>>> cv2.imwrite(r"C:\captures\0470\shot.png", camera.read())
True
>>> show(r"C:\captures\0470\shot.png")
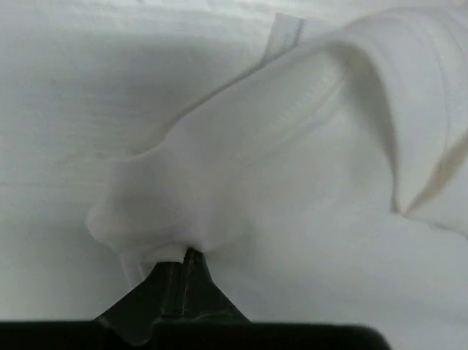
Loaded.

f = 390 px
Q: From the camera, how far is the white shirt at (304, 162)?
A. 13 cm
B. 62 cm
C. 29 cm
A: A.
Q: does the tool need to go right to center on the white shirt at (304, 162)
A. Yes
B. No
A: A.
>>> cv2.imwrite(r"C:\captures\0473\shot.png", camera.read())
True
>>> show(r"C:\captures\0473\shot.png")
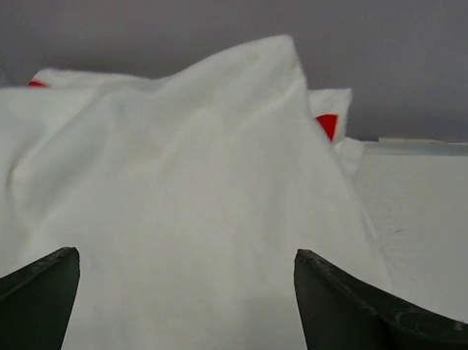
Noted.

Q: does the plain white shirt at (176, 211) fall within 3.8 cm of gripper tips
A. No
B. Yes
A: A.
